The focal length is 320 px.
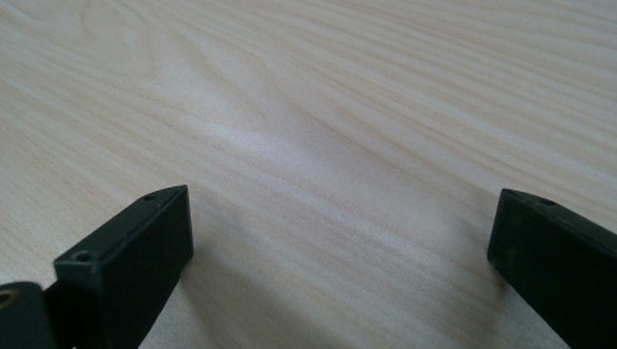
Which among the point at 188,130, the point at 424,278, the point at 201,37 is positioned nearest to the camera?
the point at 424,278

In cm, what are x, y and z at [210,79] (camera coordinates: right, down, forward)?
(-4.1, -3.9, 13.1)

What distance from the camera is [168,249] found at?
7.2 centimetres

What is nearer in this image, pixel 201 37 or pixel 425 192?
pixel 425 192

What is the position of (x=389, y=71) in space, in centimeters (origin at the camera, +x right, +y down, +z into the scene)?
(3.4, -4.3, 13.2)

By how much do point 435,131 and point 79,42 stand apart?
15.9 cm

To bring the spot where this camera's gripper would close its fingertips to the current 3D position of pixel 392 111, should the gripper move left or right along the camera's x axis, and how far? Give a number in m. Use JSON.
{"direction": "right", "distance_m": 0.024}

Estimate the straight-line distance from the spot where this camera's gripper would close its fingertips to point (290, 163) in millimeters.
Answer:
18

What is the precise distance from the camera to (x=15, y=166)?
0.112 meters

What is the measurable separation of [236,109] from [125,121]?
43mm

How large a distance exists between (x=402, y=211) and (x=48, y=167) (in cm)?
12.4

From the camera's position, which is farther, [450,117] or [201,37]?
[201,37]

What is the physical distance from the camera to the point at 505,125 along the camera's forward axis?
0.120 meters

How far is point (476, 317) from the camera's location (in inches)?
3.50

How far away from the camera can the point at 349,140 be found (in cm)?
11.7

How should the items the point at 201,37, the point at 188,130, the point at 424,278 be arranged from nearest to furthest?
the point at 424,278 → the point at 188,130 → the point at 201,37

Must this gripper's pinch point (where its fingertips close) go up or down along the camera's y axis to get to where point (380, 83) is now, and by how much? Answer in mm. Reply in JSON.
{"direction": "up", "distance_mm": 44}

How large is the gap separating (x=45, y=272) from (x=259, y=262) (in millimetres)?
65

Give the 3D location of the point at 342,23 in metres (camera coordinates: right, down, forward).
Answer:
(0.016, -0.070, 0.146)

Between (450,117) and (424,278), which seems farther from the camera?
(450,117)

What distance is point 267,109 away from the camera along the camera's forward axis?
0.405 feet

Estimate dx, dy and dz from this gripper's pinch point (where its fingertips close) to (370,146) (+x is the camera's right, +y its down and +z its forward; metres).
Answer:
(0.014, -0.017, 0.003)

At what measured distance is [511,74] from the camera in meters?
0.131

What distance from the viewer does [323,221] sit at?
0.102 metres

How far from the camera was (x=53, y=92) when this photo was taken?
12.8 cm

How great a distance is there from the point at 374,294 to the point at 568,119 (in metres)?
0.102

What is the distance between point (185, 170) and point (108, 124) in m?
0.039
